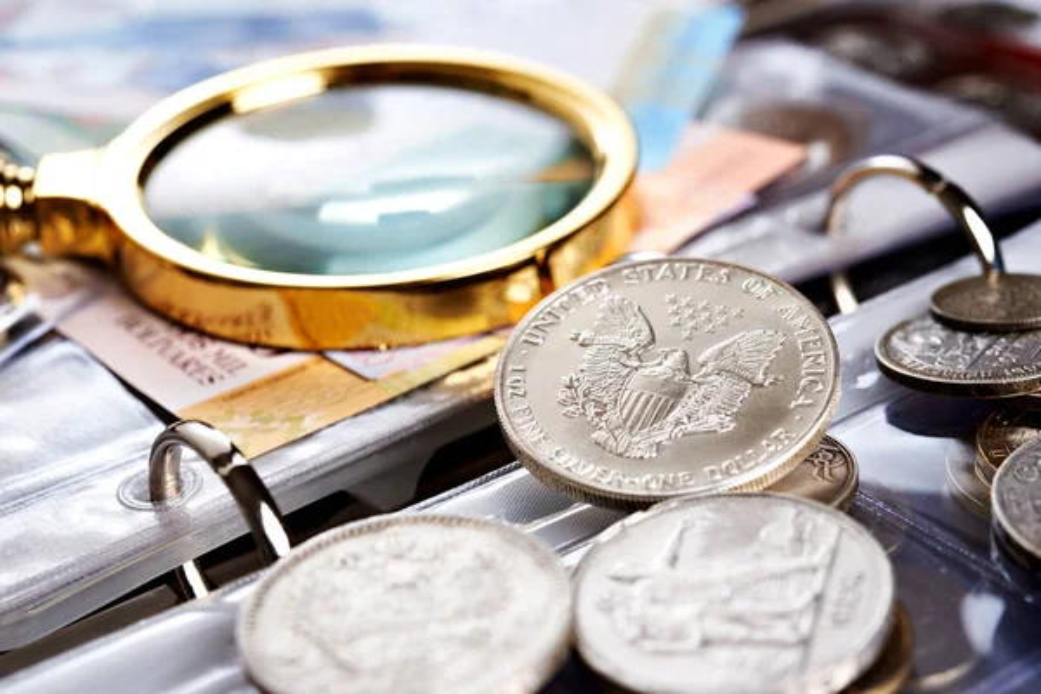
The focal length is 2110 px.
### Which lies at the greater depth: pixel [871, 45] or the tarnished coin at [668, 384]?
pixel [871, 45]

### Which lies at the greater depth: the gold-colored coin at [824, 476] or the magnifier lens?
magnifier lens

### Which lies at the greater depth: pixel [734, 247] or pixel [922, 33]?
pixel [922, 33]

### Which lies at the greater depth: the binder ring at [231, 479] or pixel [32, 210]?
pixel [32, 210]

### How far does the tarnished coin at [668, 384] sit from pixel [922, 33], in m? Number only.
0.167

